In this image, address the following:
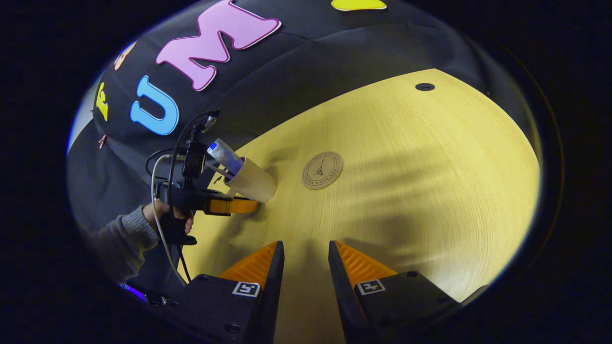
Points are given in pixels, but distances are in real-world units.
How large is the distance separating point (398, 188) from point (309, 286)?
0.19 meters

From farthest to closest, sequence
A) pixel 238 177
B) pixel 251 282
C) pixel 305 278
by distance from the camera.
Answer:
pixel 238 177
pixel 305 278
pixel 251 282

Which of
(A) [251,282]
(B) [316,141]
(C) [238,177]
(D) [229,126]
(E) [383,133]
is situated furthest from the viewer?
(D) [229,126]

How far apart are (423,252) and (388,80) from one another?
474 mm

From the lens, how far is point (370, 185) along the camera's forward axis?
0.704ft

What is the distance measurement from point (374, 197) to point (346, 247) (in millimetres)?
98

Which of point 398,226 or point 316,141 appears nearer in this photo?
point 398,226

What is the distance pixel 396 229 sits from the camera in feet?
0.50

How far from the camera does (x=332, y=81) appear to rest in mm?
395

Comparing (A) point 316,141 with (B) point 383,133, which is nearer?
(B) point 383,133

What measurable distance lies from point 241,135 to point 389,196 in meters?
0.60

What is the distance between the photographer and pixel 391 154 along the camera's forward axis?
221mm

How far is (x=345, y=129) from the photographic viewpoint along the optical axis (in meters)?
0.33

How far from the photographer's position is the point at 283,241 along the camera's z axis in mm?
244

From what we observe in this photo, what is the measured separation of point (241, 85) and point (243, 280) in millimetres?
523

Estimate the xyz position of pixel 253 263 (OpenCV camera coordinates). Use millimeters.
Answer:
(-41, 83, 102)

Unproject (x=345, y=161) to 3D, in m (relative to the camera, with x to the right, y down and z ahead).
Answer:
(0.070, -0.020, 0.272)

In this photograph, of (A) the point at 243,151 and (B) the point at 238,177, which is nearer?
(B) the point at 238,177

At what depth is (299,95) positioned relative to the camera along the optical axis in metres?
0.45

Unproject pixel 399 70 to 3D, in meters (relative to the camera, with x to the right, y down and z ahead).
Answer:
(0.281, -0.341, 0.318)

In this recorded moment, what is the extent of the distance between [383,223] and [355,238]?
4.0cm

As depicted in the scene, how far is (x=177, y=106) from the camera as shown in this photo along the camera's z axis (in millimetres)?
414

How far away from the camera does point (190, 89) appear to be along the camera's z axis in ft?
1.21
